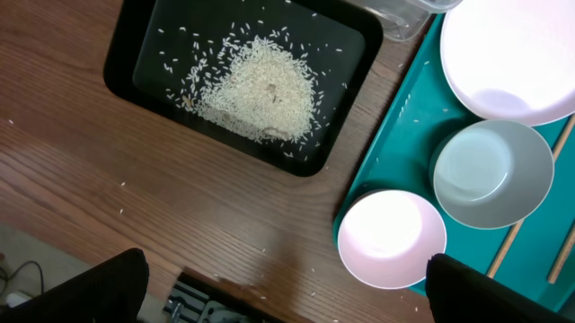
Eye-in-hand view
So how far is pixel (207, 184) from the black tray near (135, 54), in centimeters? Number only.
18.0
Could you tell me how far apart pixel (123, 248) and pixel (357, 112) really are, in centimeters? Number only.
36.4
How far are pixel (166, 89) and the wooden table near (180, 206) from each other, in centimeters? Number only.
15.2
